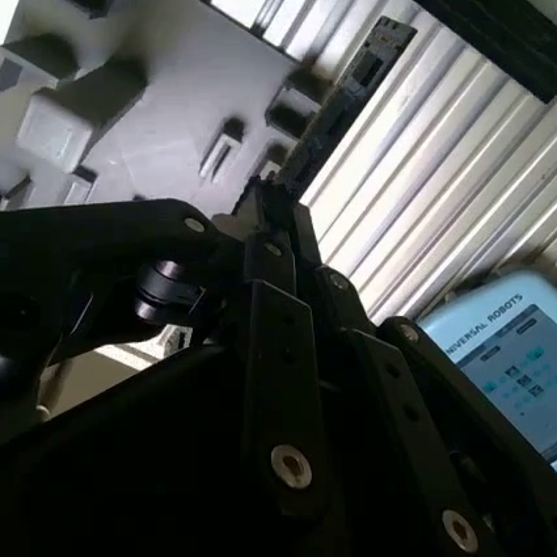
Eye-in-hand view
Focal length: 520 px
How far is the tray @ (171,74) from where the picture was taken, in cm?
Maybe 34.2 centimeters.

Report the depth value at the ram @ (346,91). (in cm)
I'd say 15.1 centimeters.

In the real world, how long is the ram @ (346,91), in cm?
around 5.6 centimeters

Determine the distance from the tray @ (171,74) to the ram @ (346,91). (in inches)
Best guess: 8.6 inches.

